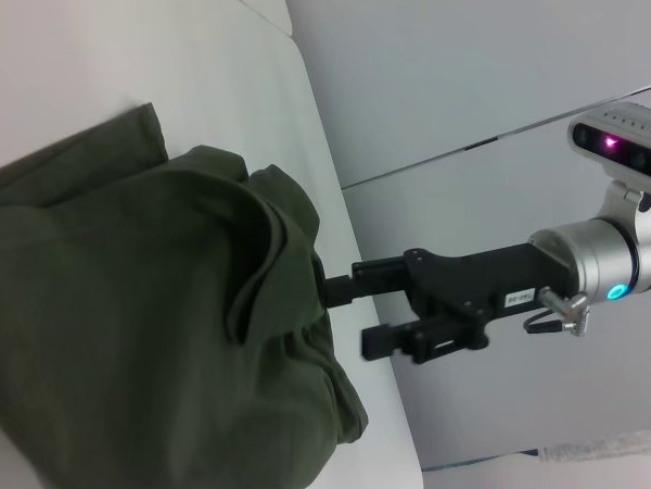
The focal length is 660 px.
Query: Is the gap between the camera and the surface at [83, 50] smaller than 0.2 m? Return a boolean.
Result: false
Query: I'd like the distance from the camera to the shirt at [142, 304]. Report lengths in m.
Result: 0.324 m
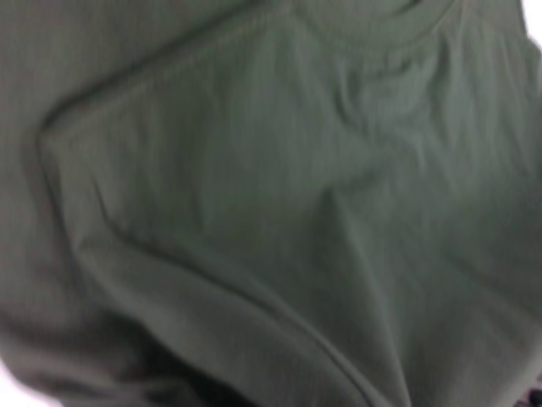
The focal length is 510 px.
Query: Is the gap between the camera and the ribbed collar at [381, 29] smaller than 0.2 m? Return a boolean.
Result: false
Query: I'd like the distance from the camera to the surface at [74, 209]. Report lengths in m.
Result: 0.217 m
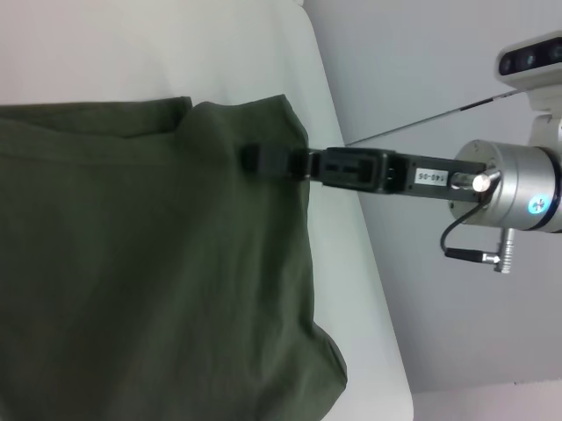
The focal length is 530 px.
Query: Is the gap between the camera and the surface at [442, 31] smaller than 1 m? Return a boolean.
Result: true
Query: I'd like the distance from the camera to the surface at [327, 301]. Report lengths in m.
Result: 0.547 m
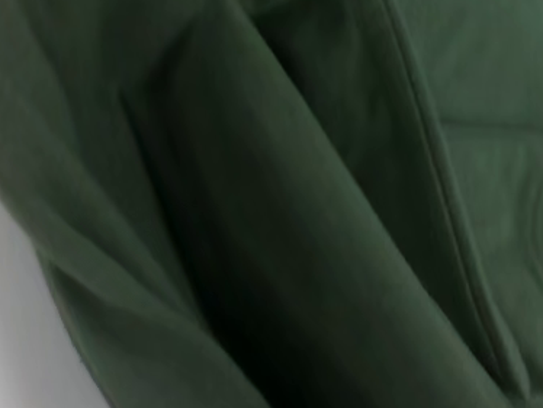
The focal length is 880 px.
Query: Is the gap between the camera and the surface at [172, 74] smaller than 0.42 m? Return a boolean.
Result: true
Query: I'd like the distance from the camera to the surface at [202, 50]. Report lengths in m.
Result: 0.233 m
